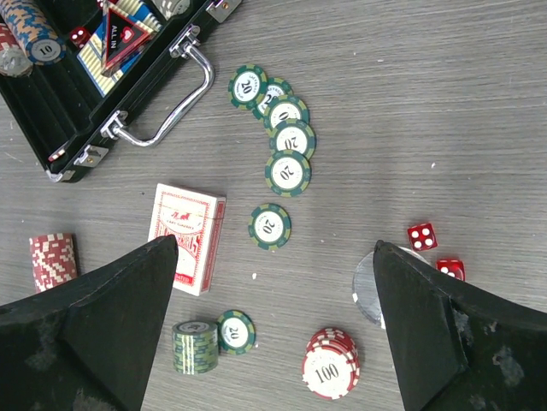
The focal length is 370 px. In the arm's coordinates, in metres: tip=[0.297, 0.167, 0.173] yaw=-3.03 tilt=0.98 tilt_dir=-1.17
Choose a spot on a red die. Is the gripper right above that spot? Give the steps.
Red die: at (422, 239)
Spot straight below the gripper: (354, 234)
Offset right in the image ~ 0.052 m
Offset up in the image ~ -0.003 m
Image right, in the arm's axes = (cos(yaw), sin(yaw)) = (cos(-3.03), sin(-3.03)) = (-0.994, -0.111)
Image up, in the arm's axes = (-sin(yaw), cos(yaw)) = (0.111, -0.994)
Move = offset right * image right + offset up * image up = 0.052 * (-0.994, -0.111) + (-0.003) * (0.111, -0.994) = (-0.052, -0.003) m
New position = tip + move = (0.297, 0.167) + (-0.052, -0.003) = (0.245, 0.164) m
Distance to move = sqrt((-0.052)**2 + (-0.003)**2) = 0.052 m
Lined up (within 0.02 m)? 0.052 >= 0.02, so no
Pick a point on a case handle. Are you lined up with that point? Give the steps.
Case handle: at (183, 49)
Spot straight below the gripper: (354, 234)
Offset right in the image ~ -0.138 m
Offset up in the image ~ 0.158 m
Image right, in the arm's axes = (cos(yaw), sin(yaw)) = (cos(-3.03), sin(-3.03)) = (-0.994, -0.111)
Image up, in the arm's axes = (-sin(yaw), cos(yaw)) = (0.111, -0.994)
Move = offset right * image right + offset up * image up = -0.138 * (-0.994, -0.111) + 0.158 * (0.111, -0.994) = (0.155, -0.142) m
New position = tip + move = (0.297, 0.167) + (0.155, -0.142) = (0.452, 0.025) m
Distance to move = sqrt(0.155**2 + (-0.142)**2) = 0.210 m
Lined up (within 0.02 m)? 0.210 >= 0.02, so no
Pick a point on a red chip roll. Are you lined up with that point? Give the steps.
Red chip roll: at (52, 246)
Spot straight below the gripper: (354, 234)
Offset right in the image ~ -0.308 m
Offset up in the image ~ -0.016 m
Image right, in the arm's axes = (cos(yaw), sin(yaw)) = (cos(-3.03), sin(-3.03)) = (-0.994, -0.111)
Image up, in the arm's axes = (-sin(yaw), cos(yaw)) = (0.111, -0.994)
Move = offset right * image right + offset up * image up = -0.308 * (-0.994, -0.111) + (-0.016) * (0.111, -0.994) = (0.304, 0.050) m
New position = tip + move = (0.297, 0.167) + (0.304, 0.050) = (0.601, 0.217) m
Distance to move = sqrt(0.304**2 + 0.050**2) = 0.308 m
Lined up (within 0.02 m)? 0.308 >= 0.02, so no
